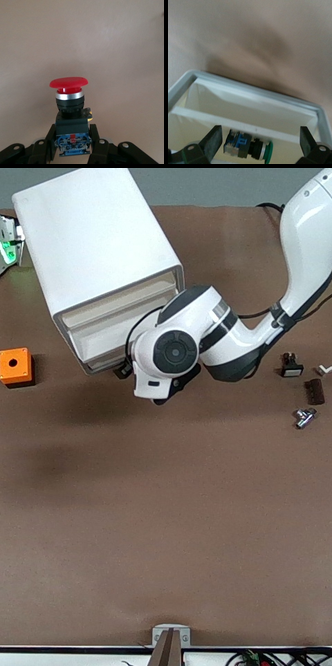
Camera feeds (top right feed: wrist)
Tell me the distance between the camera and the green-capped button @ 249,148. Reply in plain English.
It's 21.9cm away.
Tell me the distance between the camera and the open drawer @ 261,92. Reply in plain English.
It's 26.9cm away.
If you want to line up with the green-capped button @ 249,148, is it a left or a right move? Reply in plain English.
Looks like left.
